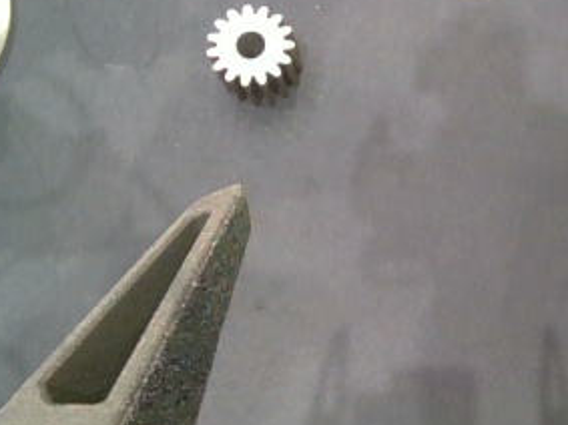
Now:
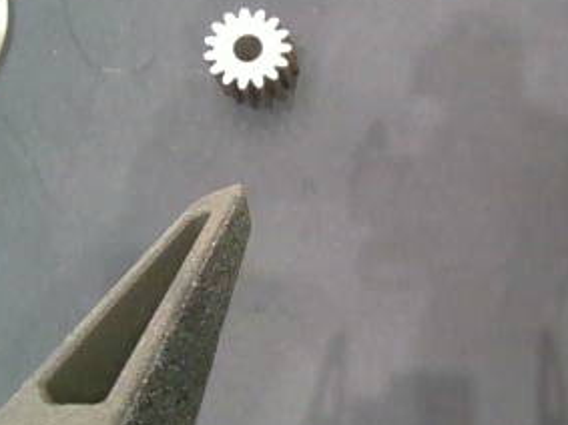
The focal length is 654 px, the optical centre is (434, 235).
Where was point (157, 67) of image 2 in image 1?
[159, 63]
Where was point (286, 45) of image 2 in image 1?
[288, 41]
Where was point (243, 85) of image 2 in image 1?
[246, 82]
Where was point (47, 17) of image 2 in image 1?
[49, 13]
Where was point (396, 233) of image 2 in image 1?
[399, 231]
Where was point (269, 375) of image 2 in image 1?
[271, 373]
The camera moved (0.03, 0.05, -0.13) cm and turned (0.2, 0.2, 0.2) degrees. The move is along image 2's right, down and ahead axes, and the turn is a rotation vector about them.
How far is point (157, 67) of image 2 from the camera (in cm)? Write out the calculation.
Match in image 1: (159, 63)
Lens distortion: small
Without the rotation = (159, 63) rotated by (-0.2, -0.2, -0.2) degrees = (156, 66)
Shift in x = 156 − 157 = -1 px, too small to triangulate
Depth by eye ≈ 34.2 cm
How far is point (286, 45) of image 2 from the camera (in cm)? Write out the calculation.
Match in image 1: (288, 41)
Lens distortion: small
Without the rotation = (288, 41) rotated by (-0.2, -0.2, -0.2) degrees = (285, 44)
Shift in x = 285 − 286 = -1 px, too small to triangulate
Depth by eye ≈ 32.1 cm
